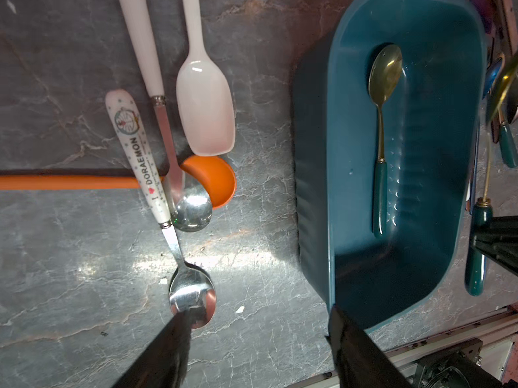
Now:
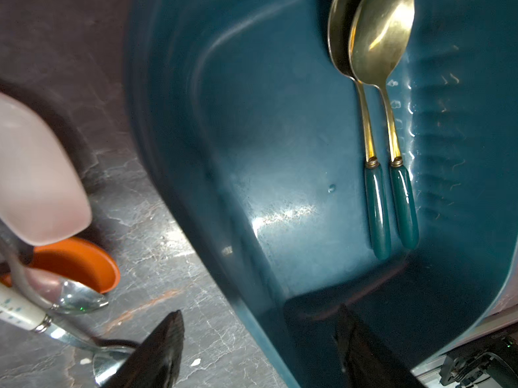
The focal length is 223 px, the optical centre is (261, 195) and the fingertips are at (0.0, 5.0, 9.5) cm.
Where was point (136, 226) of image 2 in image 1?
[241, 168]
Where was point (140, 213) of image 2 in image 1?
[246, 160]
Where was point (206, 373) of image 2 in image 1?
[244, 324]
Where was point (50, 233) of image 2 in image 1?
[206, 149]
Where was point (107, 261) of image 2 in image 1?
[233, 180]
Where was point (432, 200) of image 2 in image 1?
[406, 204]
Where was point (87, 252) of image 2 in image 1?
[221, 170]
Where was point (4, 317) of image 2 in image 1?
[156, 203]
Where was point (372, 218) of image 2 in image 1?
[376, 201]
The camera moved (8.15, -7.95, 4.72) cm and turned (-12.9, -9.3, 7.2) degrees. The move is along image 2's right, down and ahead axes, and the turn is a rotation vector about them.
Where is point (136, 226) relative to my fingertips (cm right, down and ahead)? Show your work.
In image 1: (241, 168)
Lens distortion: small
With the camera's turn undone = (241, 168) rotated by (12.9, 9.3, -7.2) degrees = (271, 115)
Parallax in x = 271 - 136 = 135 px
Pixels from centre = 271 - 261 = 10 px
Depth = (focal length * move right - pixels from centre * move ahead) / parallax = (223 * 8.15 - 10 * 4.72) / 135 = (1817.45 - 47.2) / 135 = 1770.25 / 135 = 13.1 cm
Right of the camera = (x - centre x) * depth / focal length = (136 - 261) * 13.1 / 223 = -7.3 cm
Down from the camera = (y - centre y) * depth / focal length = (226 - 195) * 13.1 / 223 = 1.8 cm
From the fingertips = (right, down, depth) - fingertips = (-7.3, 1.8, 13.1) - (0.0, 5.0, 9.5) = (-7.3, -3.2, 3.6) cm
Would closing now pinch that exact spot? no
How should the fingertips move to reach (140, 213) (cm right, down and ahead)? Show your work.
In image 1: (246, 160)
Lens distortion: small
With the camera's turn undone = (246, 160) rotated by (12.9, 9.3, -7.2) degrees = (275, 106)
Parallax in x = 275 - 140 = 135 px
Pixels from centre = 275 - 261 = 14 px
Depth = (focal length * move right - pixels from centre * move ahead) / parallax = (223 * 8.15 - 14 * 4.72) / 135 = (1817.45 - 66.08) / 135 = 1751.37 / 135 = 13.0 cm
Right of the camera = (x - centre x) * depth / focal length = (140 - 261) * 13.0 / 223 = -7.1 cm
Down from the camera = (y - centre y) * depth / focal length = (213 - 195) * 13.0 / 223 = 1.0 cm
From the fingertips = (right, down, depth) - fingertips = (-7.1, 1.0, 13.0) - (0.0, 5.0, 9.5) = (-7.1, -4.0, 3.5) cm
Would closing now pinch that exact spot? no
